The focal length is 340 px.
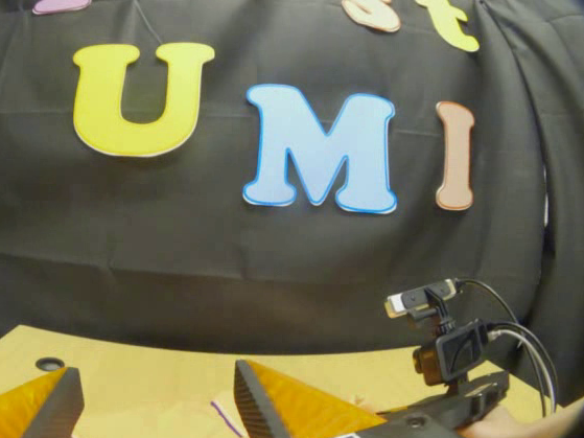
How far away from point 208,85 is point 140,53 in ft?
0.687

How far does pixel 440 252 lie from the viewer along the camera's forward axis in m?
0.871

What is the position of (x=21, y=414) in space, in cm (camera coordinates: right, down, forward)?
(-8.4, 8.1, 6.8)

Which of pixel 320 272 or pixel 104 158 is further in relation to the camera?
pixel 320 272

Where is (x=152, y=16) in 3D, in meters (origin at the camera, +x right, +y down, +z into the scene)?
(-0.315, -0.638, 0.702)

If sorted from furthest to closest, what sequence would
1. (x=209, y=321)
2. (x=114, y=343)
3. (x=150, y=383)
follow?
(x=209, y=321) > (x=114, y=343) > (x=150, y=383)

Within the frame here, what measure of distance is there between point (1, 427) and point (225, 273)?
27.48 inches

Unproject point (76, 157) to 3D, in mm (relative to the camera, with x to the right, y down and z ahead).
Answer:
(-492, -172, 651)

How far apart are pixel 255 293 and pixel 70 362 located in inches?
17.56

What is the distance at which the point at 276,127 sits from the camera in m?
0.773

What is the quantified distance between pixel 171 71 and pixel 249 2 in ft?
1.155

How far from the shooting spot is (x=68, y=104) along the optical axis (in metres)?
0.643

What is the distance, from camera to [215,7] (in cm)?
74.6

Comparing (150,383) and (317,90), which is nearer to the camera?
(150,383)

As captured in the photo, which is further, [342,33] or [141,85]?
[342,33]

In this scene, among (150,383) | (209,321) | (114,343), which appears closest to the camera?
(150,383)

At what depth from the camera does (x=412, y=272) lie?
85.3cm

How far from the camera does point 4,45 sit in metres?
0.580

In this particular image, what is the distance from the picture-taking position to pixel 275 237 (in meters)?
0.777

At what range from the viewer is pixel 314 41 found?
0.812 meters

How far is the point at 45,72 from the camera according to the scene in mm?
622

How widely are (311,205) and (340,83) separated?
378mm

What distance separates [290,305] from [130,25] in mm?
925
